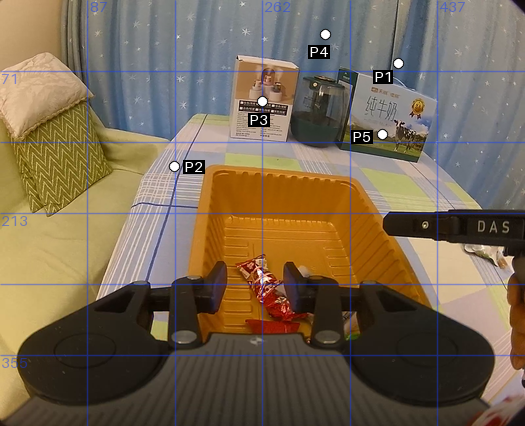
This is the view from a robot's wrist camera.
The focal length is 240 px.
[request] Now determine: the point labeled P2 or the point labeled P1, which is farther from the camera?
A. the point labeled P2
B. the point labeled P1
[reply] B
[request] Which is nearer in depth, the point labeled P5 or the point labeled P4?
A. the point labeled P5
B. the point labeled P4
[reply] A
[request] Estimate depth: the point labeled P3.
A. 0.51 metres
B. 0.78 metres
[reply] A
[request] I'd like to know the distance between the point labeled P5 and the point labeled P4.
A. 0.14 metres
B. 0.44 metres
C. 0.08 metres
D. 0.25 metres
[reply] B
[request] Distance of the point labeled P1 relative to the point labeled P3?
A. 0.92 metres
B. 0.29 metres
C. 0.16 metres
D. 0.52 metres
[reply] D
